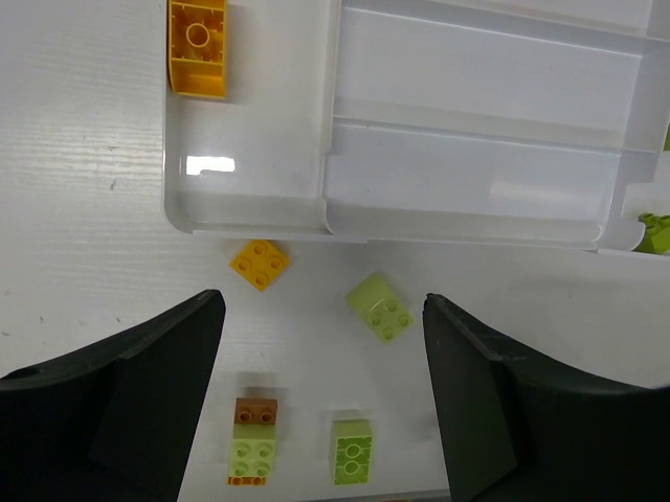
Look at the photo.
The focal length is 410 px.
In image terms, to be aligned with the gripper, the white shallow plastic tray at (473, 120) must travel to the left.
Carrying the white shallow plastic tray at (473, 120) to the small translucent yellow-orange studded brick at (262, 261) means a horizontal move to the left in the frame.
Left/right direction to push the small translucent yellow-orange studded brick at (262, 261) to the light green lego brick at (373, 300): right.
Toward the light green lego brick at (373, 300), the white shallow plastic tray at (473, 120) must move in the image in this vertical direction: down.
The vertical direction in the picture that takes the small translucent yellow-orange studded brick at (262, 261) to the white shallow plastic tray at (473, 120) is up.
